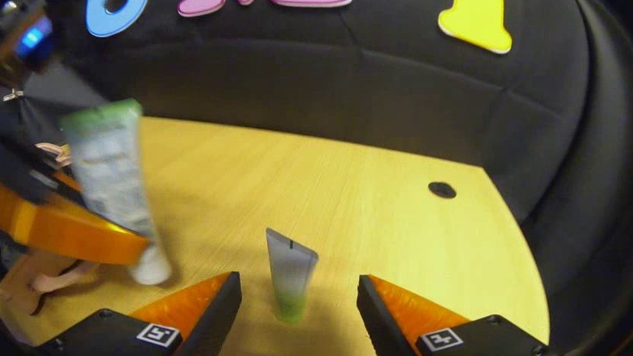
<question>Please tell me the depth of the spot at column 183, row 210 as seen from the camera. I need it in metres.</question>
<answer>0.318</answer>
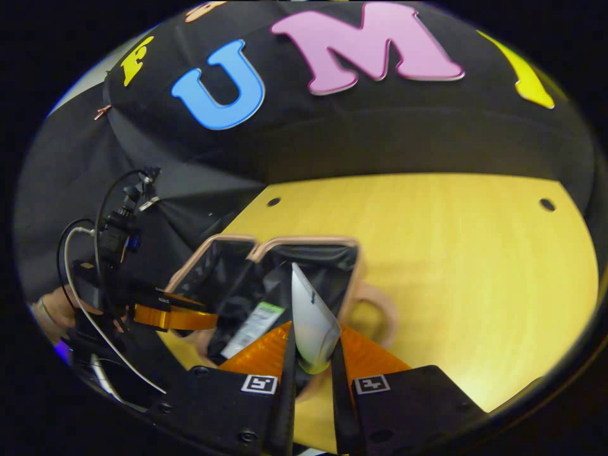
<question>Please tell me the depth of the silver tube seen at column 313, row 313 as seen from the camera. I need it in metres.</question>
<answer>0.090</answer>
